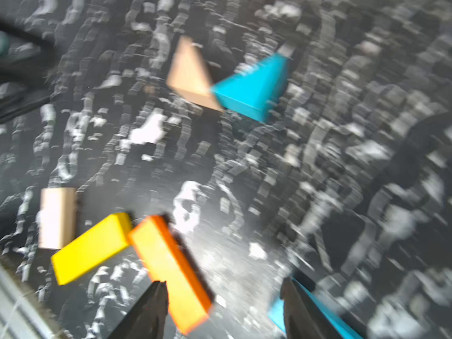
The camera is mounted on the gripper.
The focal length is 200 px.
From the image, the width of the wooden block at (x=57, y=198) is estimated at four centimetres.
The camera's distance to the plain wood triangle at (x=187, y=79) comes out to sixteen centimetres.
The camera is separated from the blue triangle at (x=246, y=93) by fifteen centimetres.
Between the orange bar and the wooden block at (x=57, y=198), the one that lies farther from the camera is the wooden block.
